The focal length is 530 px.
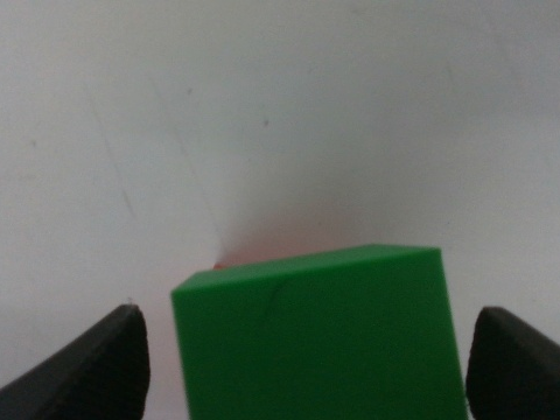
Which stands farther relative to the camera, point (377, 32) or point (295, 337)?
point (377, 32)

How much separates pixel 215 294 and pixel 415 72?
0.14 m

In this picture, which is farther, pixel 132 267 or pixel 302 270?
pixel 132 267

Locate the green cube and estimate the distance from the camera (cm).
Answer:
(313,340), 10.4 cm

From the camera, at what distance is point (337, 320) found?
10.4 centimetres

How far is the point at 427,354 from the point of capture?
0.346 feet

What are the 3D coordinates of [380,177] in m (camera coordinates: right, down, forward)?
(0.038, -0.012, 0.199)

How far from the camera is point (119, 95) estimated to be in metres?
0.19

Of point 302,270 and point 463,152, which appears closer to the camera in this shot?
point 302,270

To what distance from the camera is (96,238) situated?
0.19 m

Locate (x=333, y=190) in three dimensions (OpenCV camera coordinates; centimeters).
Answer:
(2.0, -0.7, 19.7)

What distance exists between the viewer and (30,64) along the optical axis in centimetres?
18.7

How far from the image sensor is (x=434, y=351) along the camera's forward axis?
106 millimetres

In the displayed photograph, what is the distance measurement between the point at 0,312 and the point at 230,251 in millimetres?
82

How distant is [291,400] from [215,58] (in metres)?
0.13

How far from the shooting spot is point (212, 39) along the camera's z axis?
7.62 inches

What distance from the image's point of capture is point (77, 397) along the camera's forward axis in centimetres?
8.3

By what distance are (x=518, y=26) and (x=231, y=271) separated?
14.6 centimetres
